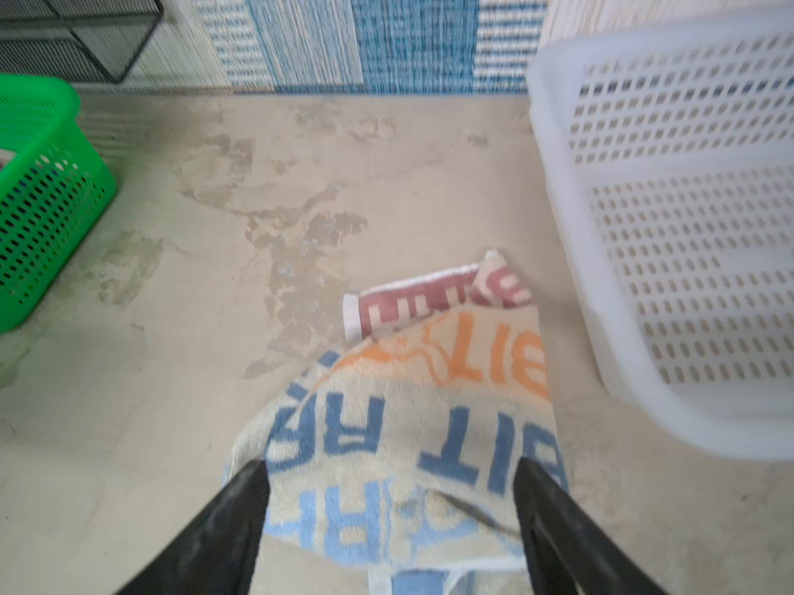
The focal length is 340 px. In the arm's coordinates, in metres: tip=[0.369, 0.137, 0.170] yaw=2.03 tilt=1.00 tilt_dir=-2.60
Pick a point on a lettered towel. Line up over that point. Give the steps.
Lettered towel: at (394, 439)
Where the gripper would land: (415, 494)
Error right in the picture ≈ -0.009 m
Error up in the picture ≈ 0.027 m
Picture right, in the arm's axes = (cos(yaw), sin(yaw)) = (cos(2.03), sin(2.03)) = (-0.443, 0.896)
Picture up, in the arm's axes = (-sin(yaw), cos(yaw)) = (-0.896, -0.443)
Move = error right * picture right + error up * picture up = -0.009 * (-0.443, 0.896) + 0.027 * (-0.896, -0.443) = (-0.020, -0.020) m
New position = tip + move = (0.369, 0.137) + (-0.020, -0.020) = (0.349, 0.117) m
Length of the move = sqrt((-0.020)^2 + (-0.020)^2) = 0.028 m
Lined up before the move (within 0.02 m)? 0.028 >= 0.02, so no
